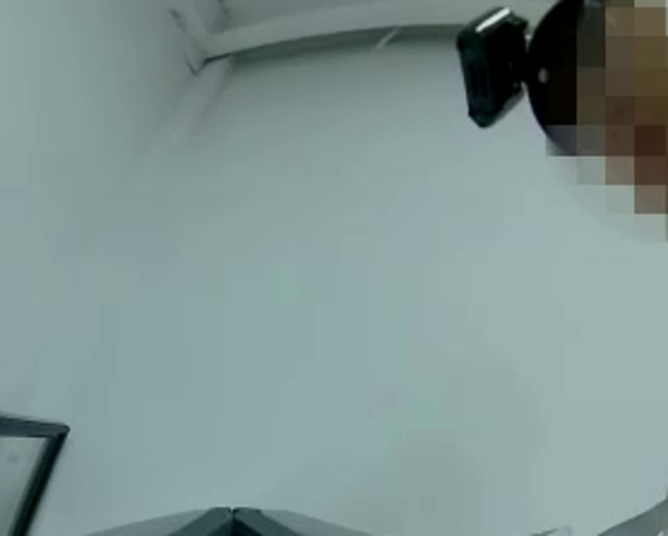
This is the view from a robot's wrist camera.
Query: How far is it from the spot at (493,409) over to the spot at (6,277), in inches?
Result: Approximately 51.5 inches
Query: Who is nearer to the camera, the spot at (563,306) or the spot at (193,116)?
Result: The spot at (563,306)
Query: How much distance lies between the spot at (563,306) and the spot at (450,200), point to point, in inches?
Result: Approximately 15.3 inches
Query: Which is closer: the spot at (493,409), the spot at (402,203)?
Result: The spot at (493,409)
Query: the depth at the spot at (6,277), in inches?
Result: Approximately 31.1 inches
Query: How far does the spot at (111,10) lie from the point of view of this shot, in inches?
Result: Approximately 44.2 inches
